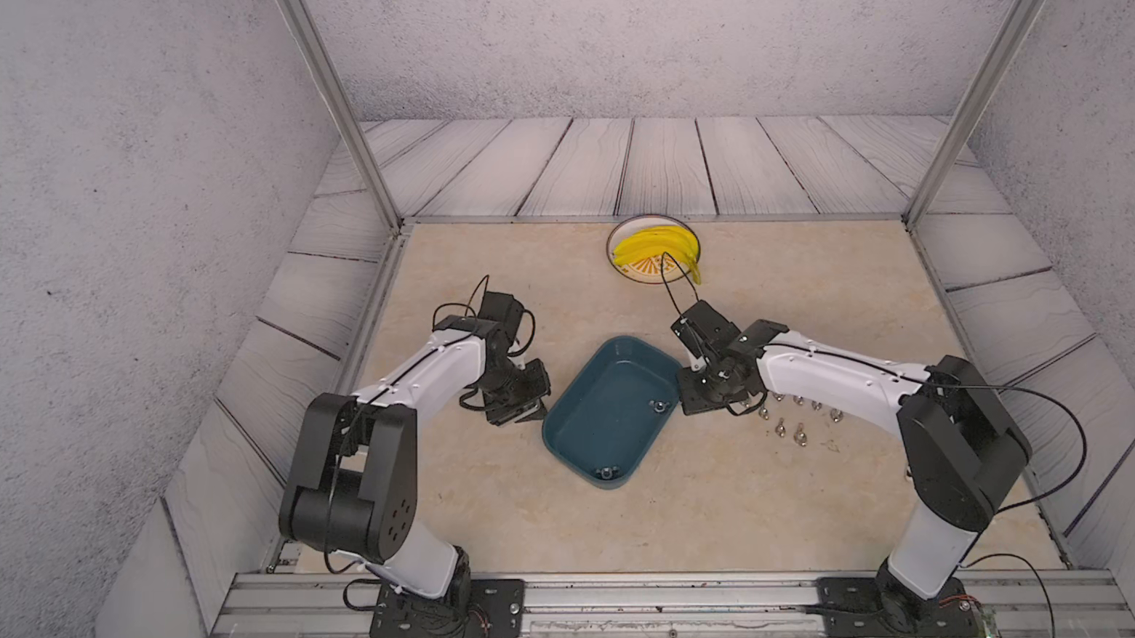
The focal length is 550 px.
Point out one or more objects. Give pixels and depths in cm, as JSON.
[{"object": "aluminium mounting rail", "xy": [565, 611], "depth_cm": 76.1}, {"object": "yellow banana bunch", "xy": [678, 242], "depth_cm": 111.9}]
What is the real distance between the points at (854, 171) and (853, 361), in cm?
72.9
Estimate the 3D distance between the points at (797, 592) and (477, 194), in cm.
95.2
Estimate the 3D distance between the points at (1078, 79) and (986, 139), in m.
0.214
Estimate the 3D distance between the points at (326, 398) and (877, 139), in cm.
107.7
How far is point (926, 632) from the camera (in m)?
0.725
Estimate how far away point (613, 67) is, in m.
1.002
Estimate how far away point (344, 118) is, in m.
1.041
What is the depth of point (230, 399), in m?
0.751
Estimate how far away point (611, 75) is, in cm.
101.4
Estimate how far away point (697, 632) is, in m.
0.734
